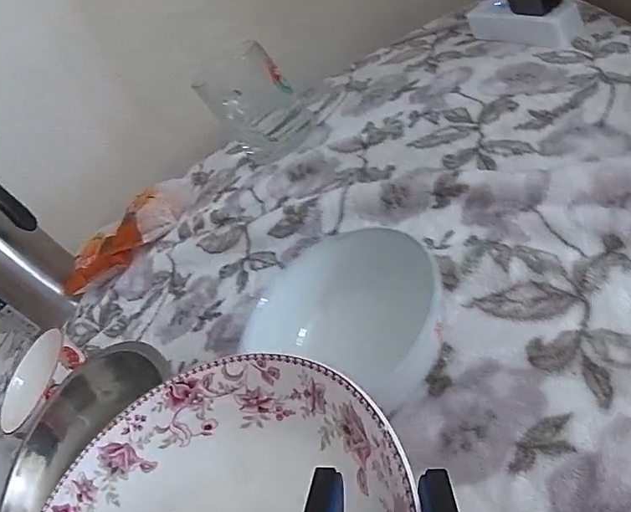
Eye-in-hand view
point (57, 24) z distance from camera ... 556 mm
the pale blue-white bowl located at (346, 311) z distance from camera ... 289 mm
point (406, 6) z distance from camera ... 600 mm
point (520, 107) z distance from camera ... 369 mm
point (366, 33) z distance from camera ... 619 mm
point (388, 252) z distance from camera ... 272 mm
